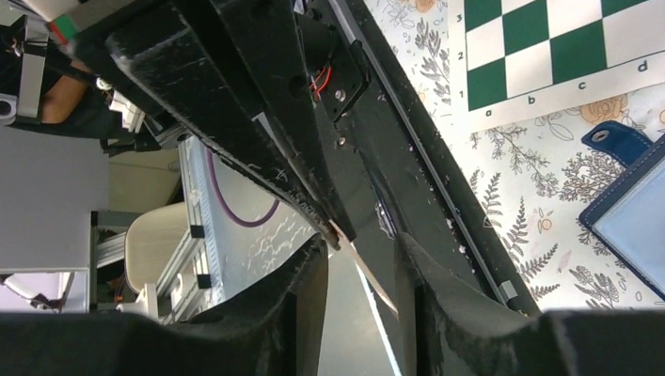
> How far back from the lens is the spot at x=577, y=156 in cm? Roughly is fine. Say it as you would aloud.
Twenty-seven centimetres.
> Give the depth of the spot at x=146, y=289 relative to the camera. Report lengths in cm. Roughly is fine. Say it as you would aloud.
Ninety-eight centimetres.
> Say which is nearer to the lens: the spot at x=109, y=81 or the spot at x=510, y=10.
The spot at x=109, y=81.
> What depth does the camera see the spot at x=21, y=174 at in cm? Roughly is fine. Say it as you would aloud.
Two hundred six centimetres.
